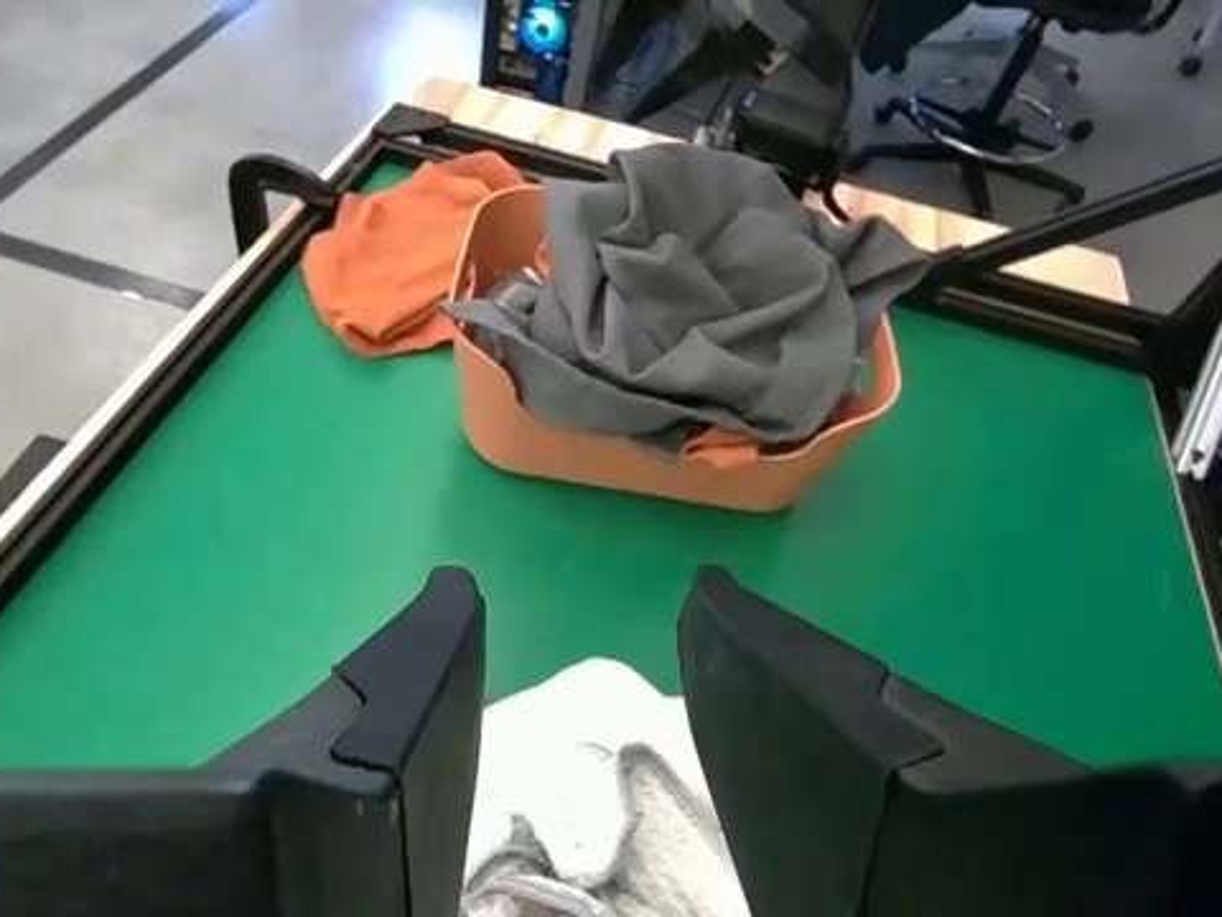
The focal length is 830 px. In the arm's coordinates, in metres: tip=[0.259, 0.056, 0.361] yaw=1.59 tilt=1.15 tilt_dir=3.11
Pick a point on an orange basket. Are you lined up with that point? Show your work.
Orange basket: at (558, 444)
Spot straight below the gripper: below the picture
Error right in the picture ≈ 0.052 m
Error up in the picture ≈ 0.331 m
Picture right, in the arm's axes = (cos(yaw), sin(yaw)) = (cos(1.59), sin(1.59)) = (-0.019, 1.000)
Picture up, in the arm's axes = (-sin(yaw), cos(yaw)) = (-1.000, -0.019)
Move = error right × picture right + error up × picture up = 0.052 × (-0.019, 1.000) + 0.331 × (-1.000, -0.019) = (-0.332, 0.046) m
New position = tip + move = (0.259, 0.056) + (-0.332, 0.046) = (-0.073, 0.102) m
Distance to move = √((-0.332)² + 0.046²) = 0.335 m
Lined up (within 0.02 m)? 0.335 ≥ 0.02, so no
